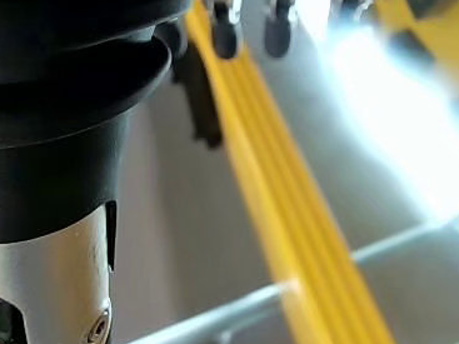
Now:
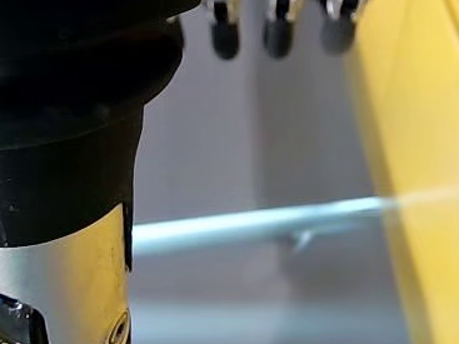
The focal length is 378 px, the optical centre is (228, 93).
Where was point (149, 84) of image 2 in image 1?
on the gripper
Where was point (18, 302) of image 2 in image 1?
on the gripper
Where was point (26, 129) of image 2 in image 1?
on the gripper
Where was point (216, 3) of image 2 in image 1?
on the gripper
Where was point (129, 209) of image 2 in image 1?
on the gripper
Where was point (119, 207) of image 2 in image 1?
on the gripper
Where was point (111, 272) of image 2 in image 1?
on the gripper
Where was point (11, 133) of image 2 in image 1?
on the gripper
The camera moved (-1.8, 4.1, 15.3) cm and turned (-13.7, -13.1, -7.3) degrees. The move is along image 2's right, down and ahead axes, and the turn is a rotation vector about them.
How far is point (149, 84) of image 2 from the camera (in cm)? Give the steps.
In image 1: it moves with the camera, so can't triangulate
Depth ≈ 6.2 cm
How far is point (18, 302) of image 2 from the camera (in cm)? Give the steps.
In image 1: it moves with the camera, so can't triangulate
Depth ≈ 6.8 cm
